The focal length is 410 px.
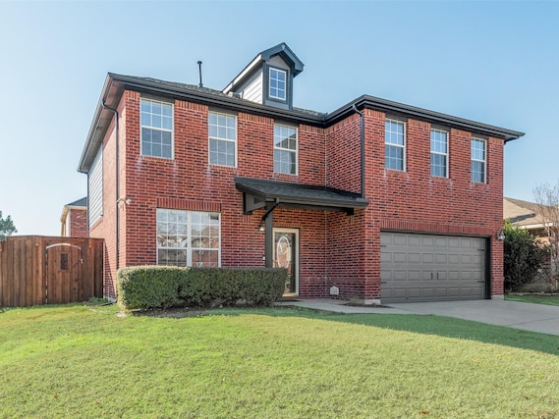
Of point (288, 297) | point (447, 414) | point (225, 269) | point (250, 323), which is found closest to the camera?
point (447, 414)

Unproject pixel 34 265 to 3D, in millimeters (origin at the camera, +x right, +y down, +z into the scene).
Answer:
(-6611, 1513, 11236)

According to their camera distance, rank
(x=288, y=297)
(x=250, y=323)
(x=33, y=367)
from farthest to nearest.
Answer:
(x=288, y=297) → (x=250, y=323) → (x=33, y=367)

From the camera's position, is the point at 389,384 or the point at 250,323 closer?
the point at 389,384

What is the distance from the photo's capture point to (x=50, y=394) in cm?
400

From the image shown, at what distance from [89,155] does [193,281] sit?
933cm

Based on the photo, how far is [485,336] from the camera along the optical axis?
687cm

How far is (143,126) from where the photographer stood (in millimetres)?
10577

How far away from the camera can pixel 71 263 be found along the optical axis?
38.6 ft

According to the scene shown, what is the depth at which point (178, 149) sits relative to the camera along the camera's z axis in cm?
1088

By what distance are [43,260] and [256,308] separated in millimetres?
6400

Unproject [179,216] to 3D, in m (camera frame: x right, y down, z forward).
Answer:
(-2.63, 0.18, 10.85)

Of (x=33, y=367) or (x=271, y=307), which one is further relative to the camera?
(x=271, y=307)

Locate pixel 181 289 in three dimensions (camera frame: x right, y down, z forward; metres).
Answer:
(-2.09, 1.72, 8.82)

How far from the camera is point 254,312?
330 inches

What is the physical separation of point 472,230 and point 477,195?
1222mm

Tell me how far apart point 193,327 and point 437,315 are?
5.85m

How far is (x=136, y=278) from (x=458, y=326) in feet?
21.2

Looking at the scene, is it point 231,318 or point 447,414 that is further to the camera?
point 231,318

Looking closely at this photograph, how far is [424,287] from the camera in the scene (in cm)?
1263

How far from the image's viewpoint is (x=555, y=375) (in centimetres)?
470

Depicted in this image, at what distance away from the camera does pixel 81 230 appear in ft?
66.3

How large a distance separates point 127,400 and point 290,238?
8.93 metres
